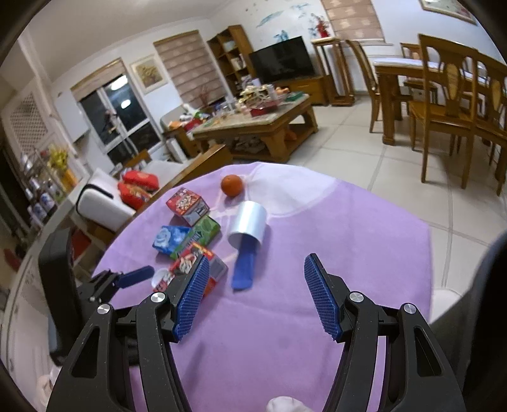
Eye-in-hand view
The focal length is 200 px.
Prompt: If a ripple spread out evenly in all directions from the camera, which object would it pass second, the TV or the orange ball?
Response: The TV

Prompt: Would the TV need a longer hook than the orange ball to pull it in to the camera?
Response: Yes

